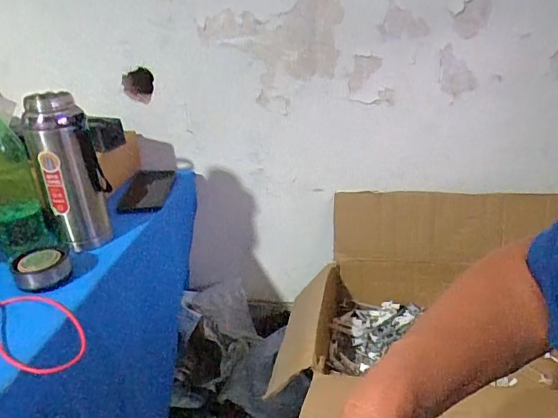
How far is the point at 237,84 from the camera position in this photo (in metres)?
0.89

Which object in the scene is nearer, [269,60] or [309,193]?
[269,60]

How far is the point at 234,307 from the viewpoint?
1.04 meters

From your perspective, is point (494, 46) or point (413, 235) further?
point (413, 235)

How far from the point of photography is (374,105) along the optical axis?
87.3 cm

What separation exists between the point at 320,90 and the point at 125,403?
698 mm

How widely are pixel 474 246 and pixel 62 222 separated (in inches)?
29.26

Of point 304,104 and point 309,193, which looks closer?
point 304,104

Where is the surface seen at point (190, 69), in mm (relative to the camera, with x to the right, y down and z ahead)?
(-168, -266, 894)

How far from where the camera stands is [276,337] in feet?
3.48

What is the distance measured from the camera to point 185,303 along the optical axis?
0.98 m

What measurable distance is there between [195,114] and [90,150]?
31.1 centimetres

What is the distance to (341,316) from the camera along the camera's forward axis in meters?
0.99

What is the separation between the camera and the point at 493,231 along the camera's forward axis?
2.926ft

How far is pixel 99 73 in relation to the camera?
37.17 inches

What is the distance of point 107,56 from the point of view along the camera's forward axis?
92.9 cm

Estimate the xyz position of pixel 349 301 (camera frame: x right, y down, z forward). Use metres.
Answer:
(0.155, 0.202, 0.998)

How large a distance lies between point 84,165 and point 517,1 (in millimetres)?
776

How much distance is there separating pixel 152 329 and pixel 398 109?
2.153ft

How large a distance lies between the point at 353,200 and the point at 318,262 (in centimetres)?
22.7

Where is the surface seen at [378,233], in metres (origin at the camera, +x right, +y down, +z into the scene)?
(0.207, 0.051, 0.945)
